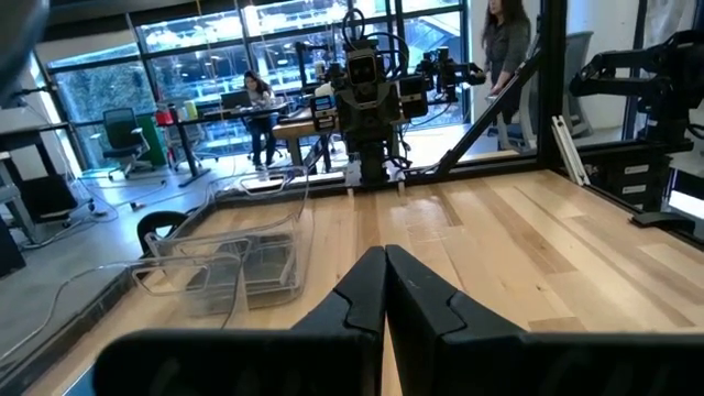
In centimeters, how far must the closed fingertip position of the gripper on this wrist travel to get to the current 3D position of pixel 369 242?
44.9

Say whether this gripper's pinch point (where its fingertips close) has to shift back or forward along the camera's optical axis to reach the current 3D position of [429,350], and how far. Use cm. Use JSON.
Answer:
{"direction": "back", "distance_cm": 4.6}

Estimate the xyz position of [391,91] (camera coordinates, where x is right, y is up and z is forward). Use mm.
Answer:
(58, 174, 567)

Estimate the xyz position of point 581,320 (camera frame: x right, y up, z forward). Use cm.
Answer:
(22.0, -11.6, 34.2)

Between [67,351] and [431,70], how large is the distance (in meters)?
2.096

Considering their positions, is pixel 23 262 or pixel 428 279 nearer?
pixel 428 279

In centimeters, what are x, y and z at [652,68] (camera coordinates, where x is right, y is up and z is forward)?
(64.6, 28.7, 76.4)

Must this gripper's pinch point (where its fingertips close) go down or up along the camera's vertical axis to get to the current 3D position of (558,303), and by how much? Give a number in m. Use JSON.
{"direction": "down", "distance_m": 0.088}

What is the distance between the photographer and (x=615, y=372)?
0.118 ft

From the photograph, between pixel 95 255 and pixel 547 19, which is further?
pixel 95 255

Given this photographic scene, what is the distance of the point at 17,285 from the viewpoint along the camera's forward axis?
233.7 centimetres

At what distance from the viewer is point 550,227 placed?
0.528m

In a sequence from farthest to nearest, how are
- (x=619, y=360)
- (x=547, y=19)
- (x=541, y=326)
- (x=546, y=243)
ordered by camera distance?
(x=547, y=19) > (x=546, y=243) > (x=541, y=326) > (x=619, y=360)

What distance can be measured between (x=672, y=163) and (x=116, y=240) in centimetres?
342.0

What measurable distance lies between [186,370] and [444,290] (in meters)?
0.053

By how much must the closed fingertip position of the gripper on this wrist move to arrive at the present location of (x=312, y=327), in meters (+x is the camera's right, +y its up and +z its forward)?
(-0.017, -0.002, -0.050)

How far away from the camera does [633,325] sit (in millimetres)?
328

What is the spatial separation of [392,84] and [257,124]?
3.365 meters

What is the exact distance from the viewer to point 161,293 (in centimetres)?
48.8

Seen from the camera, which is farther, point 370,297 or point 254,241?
point 254,241

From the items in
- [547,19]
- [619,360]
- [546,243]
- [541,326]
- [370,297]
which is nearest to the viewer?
[619,360]

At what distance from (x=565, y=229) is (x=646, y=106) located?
0.511 metres

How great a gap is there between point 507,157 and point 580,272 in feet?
1.475

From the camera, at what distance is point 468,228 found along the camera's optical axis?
1.833 ft

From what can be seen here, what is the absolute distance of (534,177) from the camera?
743 mm

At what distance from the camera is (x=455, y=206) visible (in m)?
0.647

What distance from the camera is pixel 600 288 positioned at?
0.382 meters
